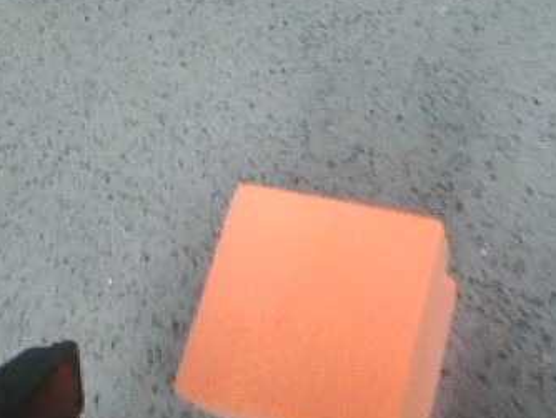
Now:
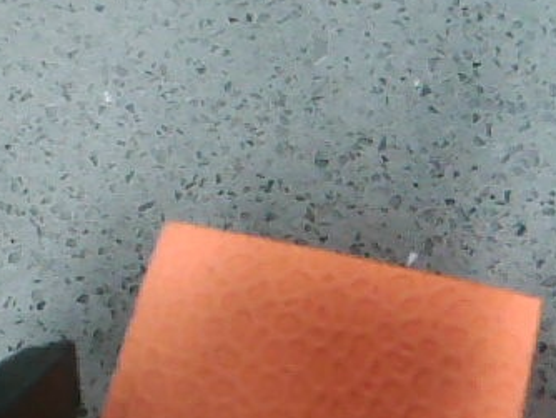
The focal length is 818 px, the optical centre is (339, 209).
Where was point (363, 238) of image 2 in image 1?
hidden
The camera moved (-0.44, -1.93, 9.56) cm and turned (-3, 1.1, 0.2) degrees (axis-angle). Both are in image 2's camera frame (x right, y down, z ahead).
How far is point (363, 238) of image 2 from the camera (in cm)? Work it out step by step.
In image 1: hidden, so can't triangulate
Estimated depth: about 17.9 cm
